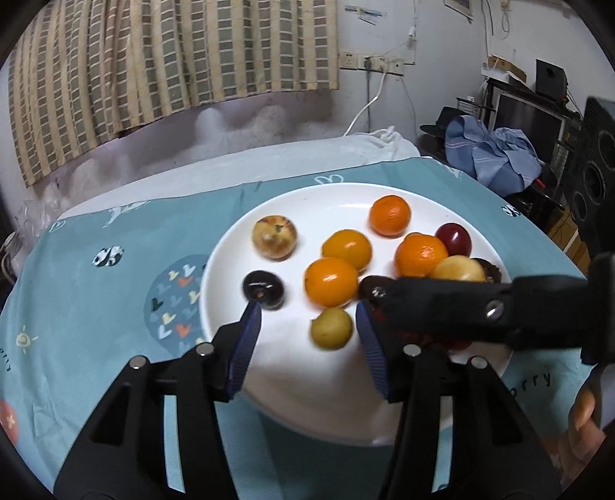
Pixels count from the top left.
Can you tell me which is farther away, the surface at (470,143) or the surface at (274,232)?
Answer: The surface at (470,143).
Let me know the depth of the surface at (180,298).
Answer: Somewhere near 18.5 centimetres.
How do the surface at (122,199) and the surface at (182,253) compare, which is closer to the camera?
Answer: The surface at (182,253), by the look of it.
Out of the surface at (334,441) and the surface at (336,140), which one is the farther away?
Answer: The surface at (336,140) is the more distant one.
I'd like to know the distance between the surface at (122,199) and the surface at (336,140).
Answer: Straight line: 46.4 centimetres.
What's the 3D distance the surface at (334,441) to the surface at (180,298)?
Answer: Close to 16.8 centimetres.
